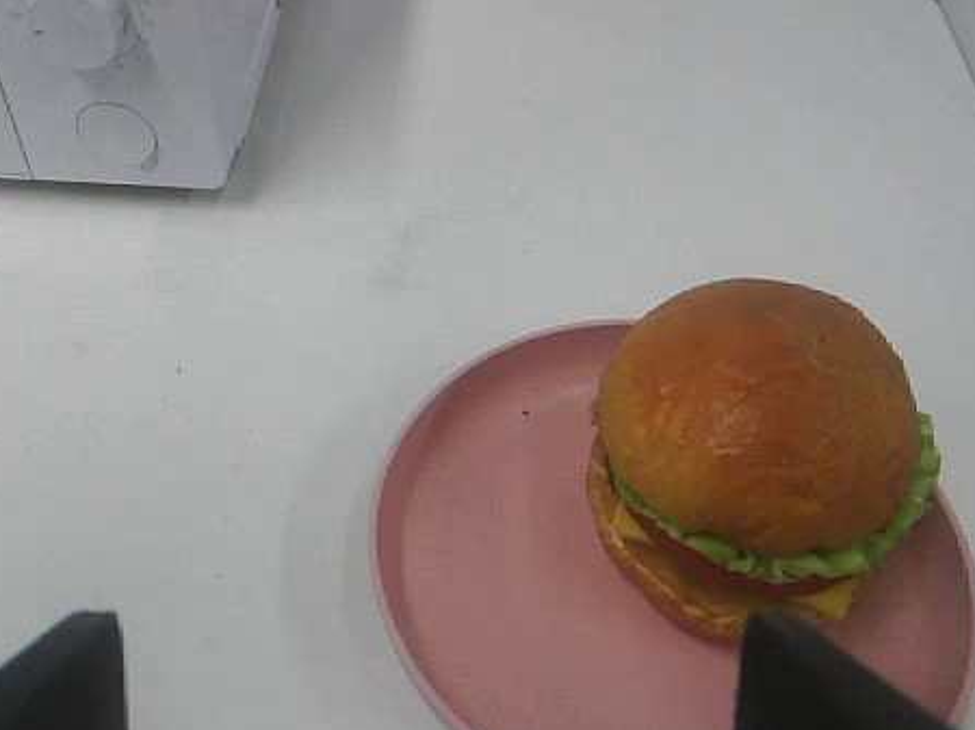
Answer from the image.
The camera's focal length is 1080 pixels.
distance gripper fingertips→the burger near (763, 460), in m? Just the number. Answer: 0.22
